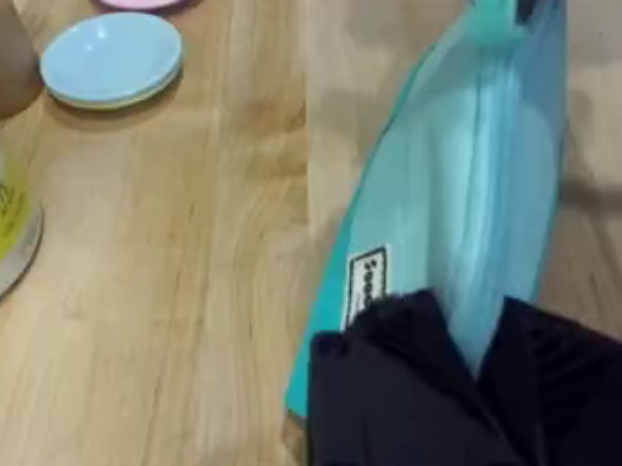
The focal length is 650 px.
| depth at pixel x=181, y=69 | 382 mm |
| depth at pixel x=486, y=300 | 166 mm |
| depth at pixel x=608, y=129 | 340 mm |
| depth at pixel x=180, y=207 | 318 mm |
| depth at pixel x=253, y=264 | 296 mm |
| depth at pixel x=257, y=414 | 252 mm |
